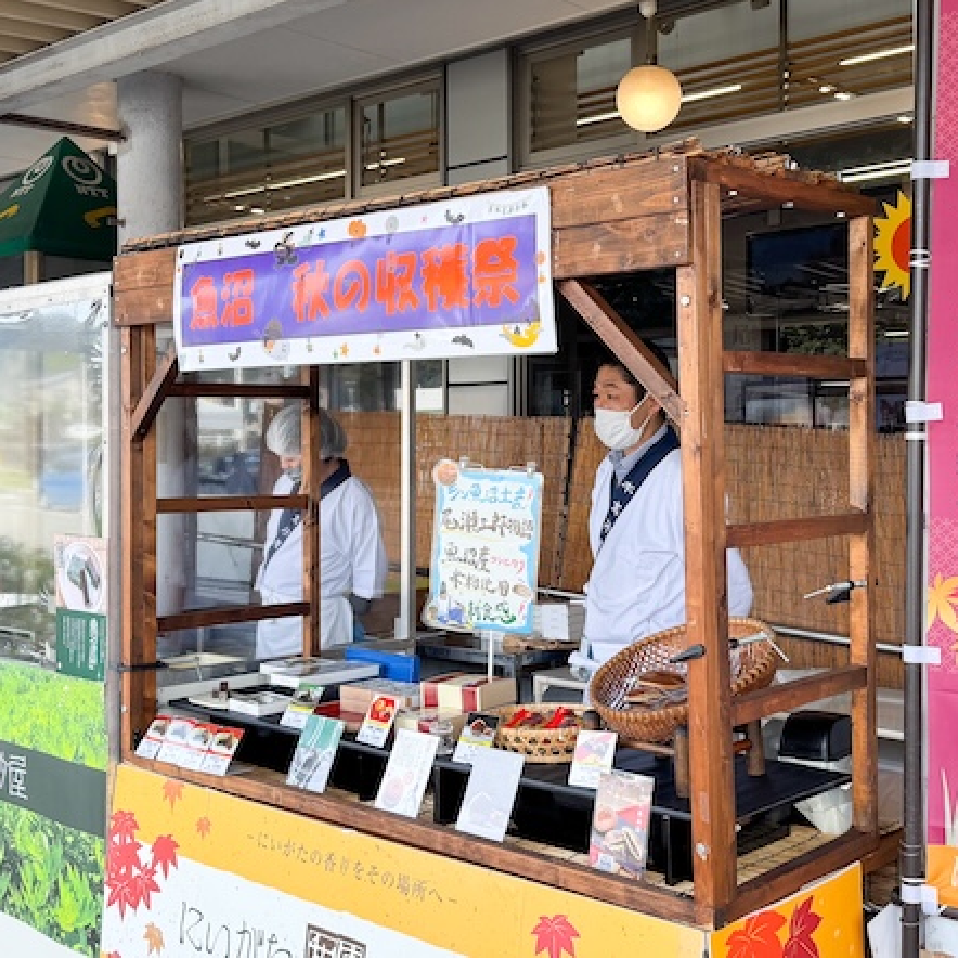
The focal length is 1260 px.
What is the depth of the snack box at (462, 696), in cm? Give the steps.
Opposite edges: (420, 693), (516, 693)
Physical span ≈ 28.6 cm
Span in pixels = 516 − 420 = 96 px
Distance from the camera = focal length × physical span ÷ span in pixels = 1260 × 28.6 ÷ 96 = 375.4 cm
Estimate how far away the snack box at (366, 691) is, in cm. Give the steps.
Opposite edges: (338, 702), (420, 688)
Physical span ≈ 25.8 cm
Span in pixels = √((420 − 338)² + (702 − 688)²) = 83 px
Distance from the camera = focal length × physical span ÷ span in pixels = 1260 × 25.8 ÷ 83 = 391.7 cm
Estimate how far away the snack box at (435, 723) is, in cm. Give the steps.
Opposite edges: (397, 715), (462, 727)
Physical span ≈ 19.2 cm
Span in pixels = √((462 − 397)² + (727 − 715)²) = 66 px
Distance from the camera = focal length × physical span ÷ span in pixels = 1260 × 19.2 ÷ 66 = 366.5 cm
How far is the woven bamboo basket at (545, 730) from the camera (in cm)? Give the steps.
Opposite edges: (497, 728), (583, 728)
Physical span ≈ 22.6 cm
Span in pixels = 583 − 497 = 86 px
Distance from the camera = focal length × physical span ÷ span in pixels = 1260 × 22.6 ÷ 86 = 331.1 cm
